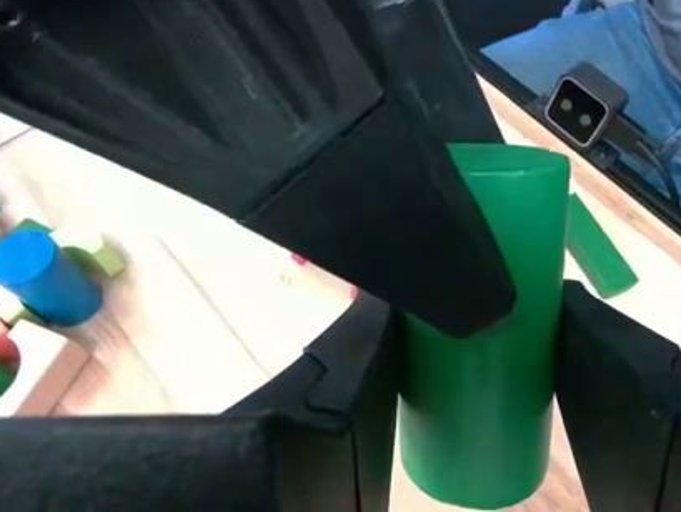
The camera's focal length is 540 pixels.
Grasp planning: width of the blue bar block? 0.030 m
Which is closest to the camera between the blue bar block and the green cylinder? the green cylinder
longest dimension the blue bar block 0.063 m
